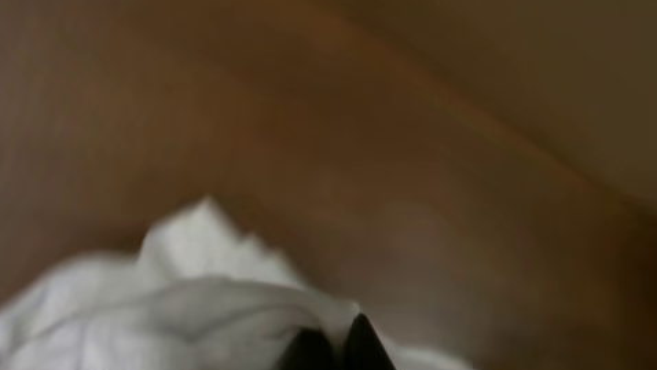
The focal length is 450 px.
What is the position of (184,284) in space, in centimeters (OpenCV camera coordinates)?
(-9.2, 6.3, 29.0)

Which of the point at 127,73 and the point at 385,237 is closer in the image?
the point at 127,73

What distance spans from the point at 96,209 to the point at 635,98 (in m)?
0.47

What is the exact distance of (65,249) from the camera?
260mm

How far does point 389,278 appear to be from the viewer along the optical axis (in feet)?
1.23

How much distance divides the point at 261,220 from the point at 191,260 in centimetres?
5.6

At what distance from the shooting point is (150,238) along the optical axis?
0.28 meters

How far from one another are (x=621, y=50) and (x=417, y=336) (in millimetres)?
297

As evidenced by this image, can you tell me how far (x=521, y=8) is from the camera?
34.7cm

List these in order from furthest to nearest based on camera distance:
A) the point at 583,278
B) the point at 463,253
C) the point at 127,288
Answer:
1. the point at 583,278
2. the point at 463,253
3. the point at 127,288

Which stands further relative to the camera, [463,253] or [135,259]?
[463,253]

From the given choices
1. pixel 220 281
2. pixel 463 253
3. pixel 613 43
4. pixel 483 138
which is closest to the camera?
pixel 220 281

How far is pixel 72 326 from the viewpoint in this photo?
0.26 meters

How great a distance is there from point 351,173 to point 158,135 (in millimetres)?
151

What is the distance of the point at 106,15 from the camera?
288mm

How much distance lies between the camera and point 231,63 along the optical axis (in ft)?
1.07

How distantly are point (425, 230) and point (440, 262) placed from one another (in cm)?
3.3

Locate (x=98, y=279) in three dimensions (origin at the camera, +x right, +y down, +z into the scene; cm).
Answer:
(-13.5, 5.6, 26.6)

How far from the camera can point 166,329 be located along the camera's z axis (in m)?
0.28

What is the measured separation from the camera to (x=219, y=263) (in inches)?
11.94

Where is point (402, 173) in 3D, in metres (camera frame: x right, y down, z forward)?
(0.066, -0.010, 0.396)

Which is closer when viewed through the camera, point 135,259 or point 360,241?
point 135,259

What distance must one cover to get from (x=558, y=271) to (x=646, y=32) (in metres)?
0.27
